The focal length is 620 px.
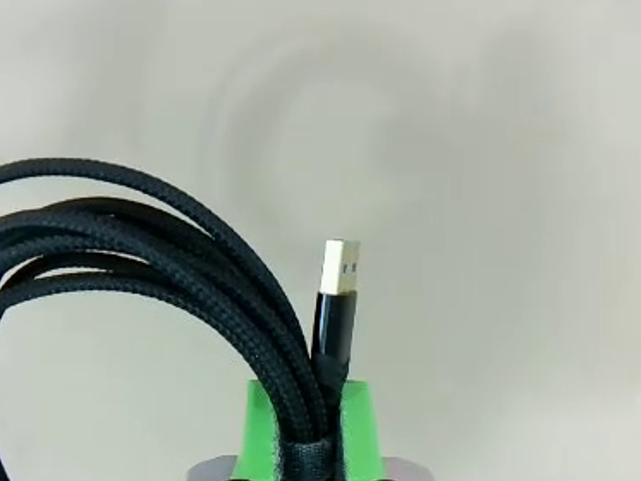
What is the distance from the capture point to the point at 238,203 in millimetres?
334

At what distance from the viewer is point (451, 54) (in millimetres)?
336

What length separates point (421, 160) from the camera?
1.113 ft

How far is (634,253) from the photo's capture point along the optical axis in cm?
35.3

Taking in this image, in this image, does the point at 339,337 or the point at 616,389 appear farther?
the point at 616,389

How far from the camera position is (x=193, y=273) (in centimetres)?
13.2

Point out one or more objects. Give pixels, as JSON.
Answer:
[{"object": "coiled cable", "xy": [64, 359]}]

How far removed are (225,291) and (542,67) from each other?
27.8cm

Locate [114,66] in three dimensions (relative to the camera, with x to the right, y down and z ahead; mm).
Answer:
(-113, -98, 324)

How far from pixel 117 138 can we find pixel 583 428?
1.080 ft

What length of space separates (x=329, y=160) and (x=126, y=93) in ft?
0.385

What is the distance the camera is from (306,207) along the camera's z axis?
33.7cm

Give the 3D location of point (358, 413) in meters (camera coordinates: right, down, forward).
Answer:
(0.008, 0.038, 0.133)

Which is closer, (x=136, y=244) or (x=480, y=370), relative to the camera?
(x=136, y=244)

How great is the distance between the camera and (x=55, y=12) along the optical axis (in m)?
0.319

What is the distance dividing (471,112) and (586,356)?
0.534 ft

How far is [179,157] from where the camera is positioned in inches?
13.00

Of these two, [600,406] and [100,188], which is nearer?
[100,188]
